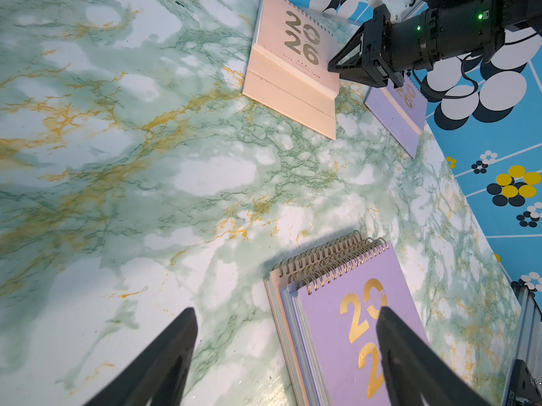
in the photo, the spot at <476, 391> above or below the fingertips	Below
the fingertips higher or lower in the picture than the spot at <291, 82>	Lower
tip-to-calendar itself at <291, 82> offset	Right: 0.5 inches, up: 2.8 inches, forward: 12.1 inches
